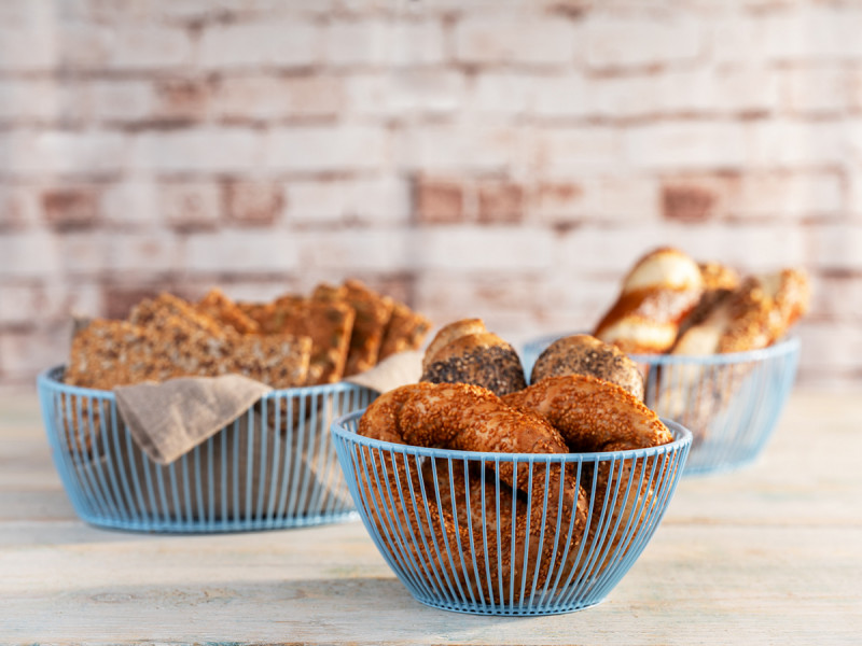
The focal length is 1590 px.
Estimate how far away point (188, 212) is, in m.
1.662
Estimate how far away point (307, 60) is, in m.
1.642
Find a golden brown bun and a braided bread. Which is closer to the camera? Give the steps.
Golden brown bun: pixel (588, 363), depth ≈ 95.0 cm
Braided bread: pixel (652, 303), depth ≈ 124.6 cm
Depths: 95.0 < 124.6
Closer to the camera: golden brown bun
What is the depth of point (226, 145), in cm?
165.3
